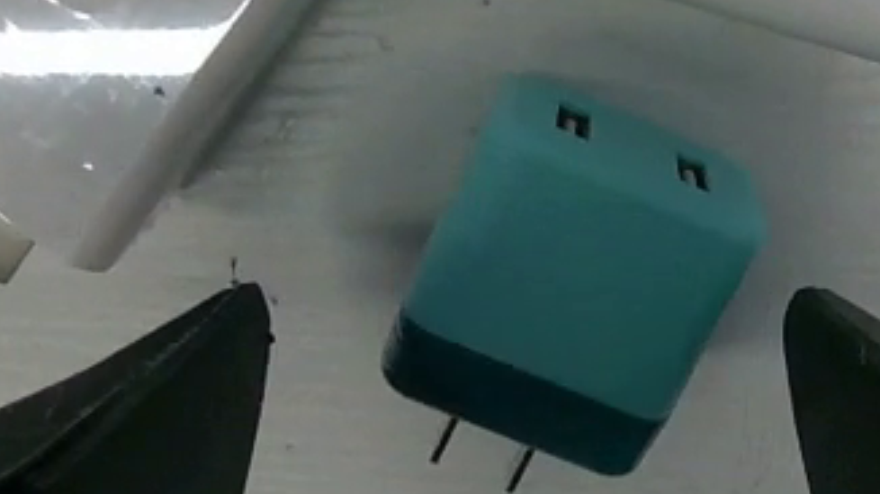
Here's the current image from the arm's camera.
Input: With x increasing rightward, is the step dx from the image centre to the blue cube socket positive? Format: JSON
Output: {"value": "yes"}
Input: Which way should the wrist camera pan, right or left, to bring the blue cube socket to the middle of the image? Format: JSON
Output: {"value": "right"}
